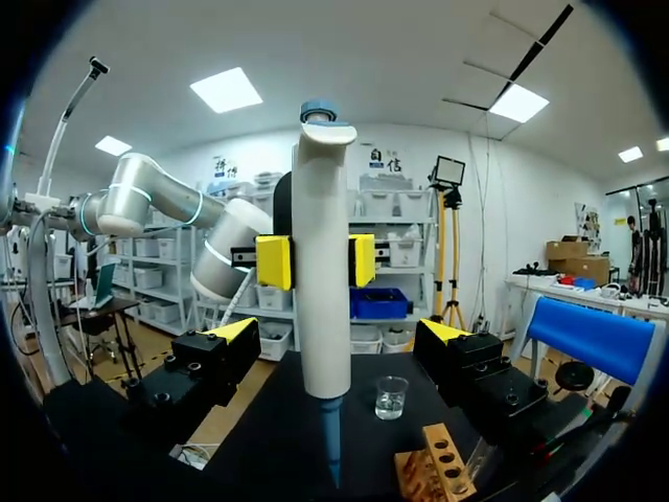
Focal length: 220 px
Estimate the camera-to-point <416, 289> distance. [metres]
Looks like 2.25 m.
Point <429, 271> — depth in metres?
About 1.74 m.
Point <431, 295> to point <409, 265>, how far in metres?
About 0.70 m, straight-line.
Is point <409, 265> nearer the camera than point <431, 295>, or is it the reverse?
It's point <409, 265>.
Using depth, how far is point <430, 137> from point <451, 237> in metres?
Looks like 1.25 m.
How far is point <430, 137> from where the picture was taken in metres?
About 2.33 m.
